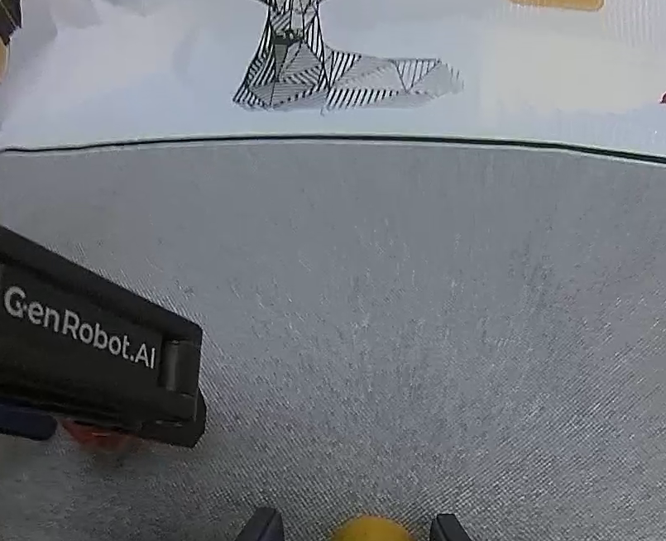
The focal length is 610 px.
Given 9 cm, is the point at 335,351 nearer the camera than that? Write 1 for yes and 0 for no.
0

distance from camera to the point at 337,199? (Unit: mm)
Approx. 261 mm.

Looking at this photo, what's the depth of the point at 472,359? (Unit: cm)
Approx. 19.6 cm.

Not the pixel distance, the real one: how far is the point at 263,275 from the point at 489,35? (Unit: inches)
Approx. 8.0 in.

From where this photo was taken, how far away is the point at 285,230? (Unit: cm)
Approx. 25.2 cm.

